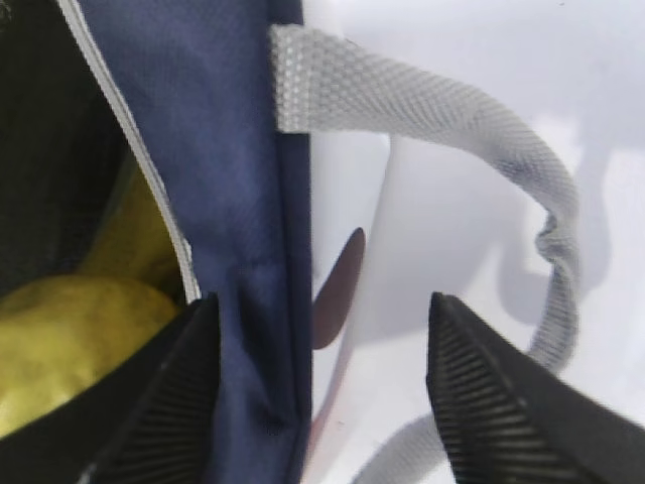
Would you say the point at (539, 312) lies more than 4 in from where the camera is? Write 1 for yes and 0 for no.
1
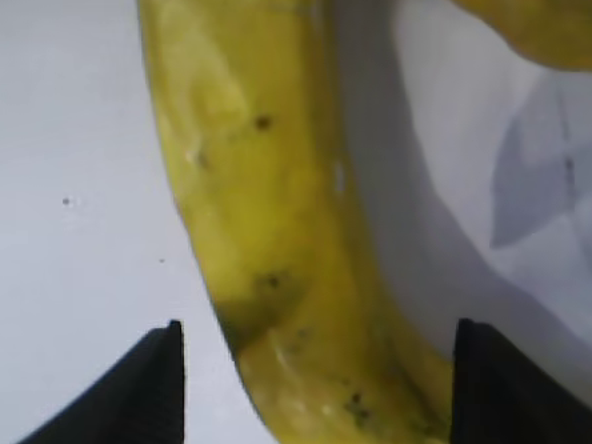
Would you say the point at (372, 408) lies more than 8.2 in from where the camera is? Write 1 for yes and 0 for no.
0
